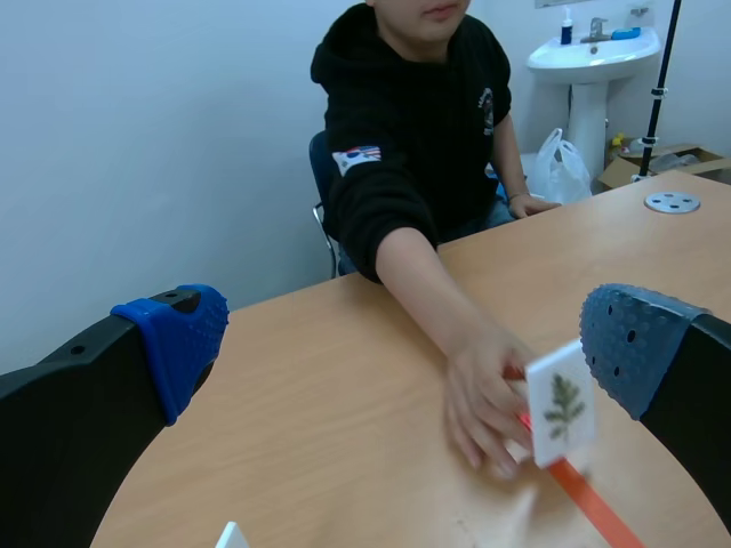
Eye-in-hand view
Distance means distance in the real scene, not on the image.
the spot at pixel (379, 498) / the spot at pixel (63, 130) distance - 78 centimeters
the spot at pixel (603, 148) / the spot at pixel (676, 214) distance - 189 centimeters
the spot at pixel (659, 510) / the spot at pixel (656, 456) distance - 5 centimeters
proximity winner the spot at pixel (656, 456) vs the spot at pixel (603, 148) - The spot at pixel (656, 456)
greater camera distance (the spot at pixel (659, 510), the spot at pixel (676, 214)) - The spot at pixel (676, 214)
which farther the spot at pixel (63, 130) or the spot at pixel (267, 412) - The spot at pixel (63, 130)
